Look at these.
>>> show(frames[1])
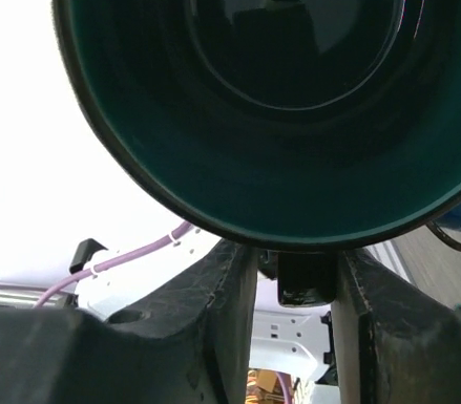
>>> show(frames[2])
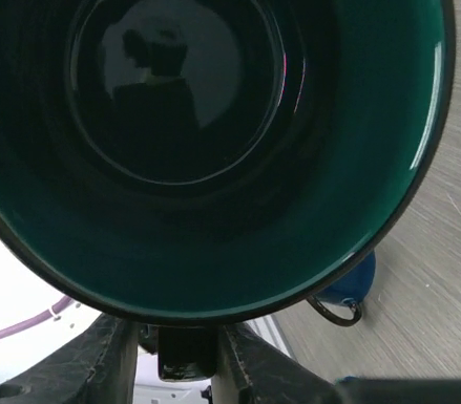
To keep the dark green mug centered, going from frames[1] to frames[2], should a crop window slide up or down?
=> down
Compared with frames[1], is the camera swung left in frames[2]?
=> no
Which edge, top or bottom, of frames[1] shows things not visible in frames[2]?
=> bottom
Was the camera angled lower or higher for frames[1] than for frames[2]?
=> lower
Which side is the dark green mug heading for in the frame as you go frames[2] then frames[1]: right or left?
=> right
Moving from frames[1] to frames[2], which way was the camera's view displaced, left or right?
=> right
